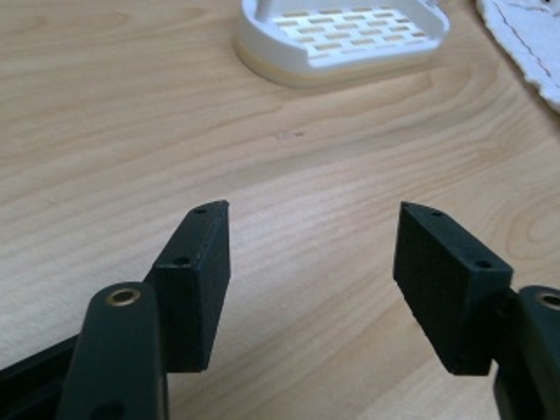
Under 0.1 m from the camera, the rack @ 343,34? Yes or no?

no

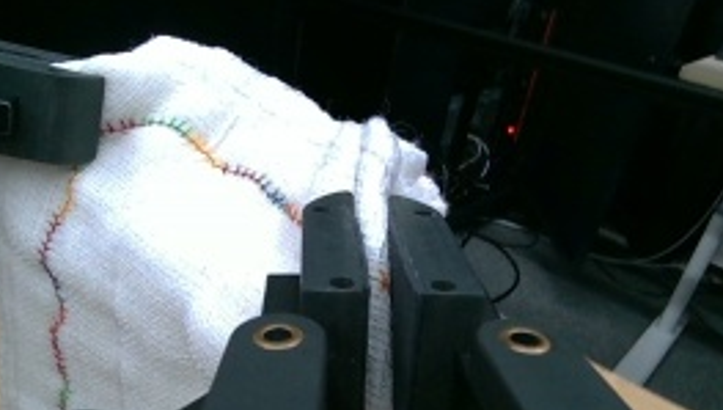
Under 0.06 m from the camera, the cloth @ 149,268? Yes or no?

no

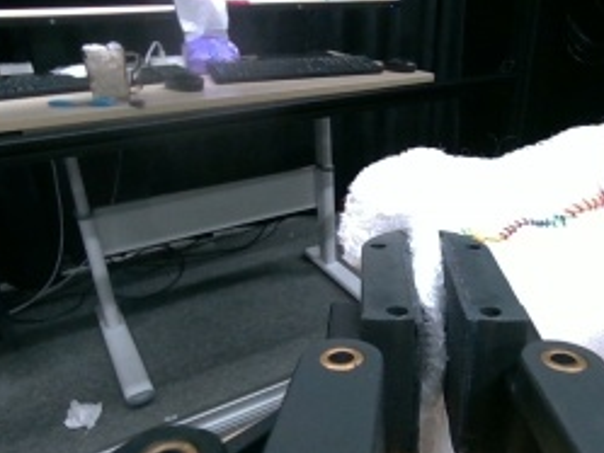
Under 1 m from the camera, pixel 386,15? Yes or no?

no

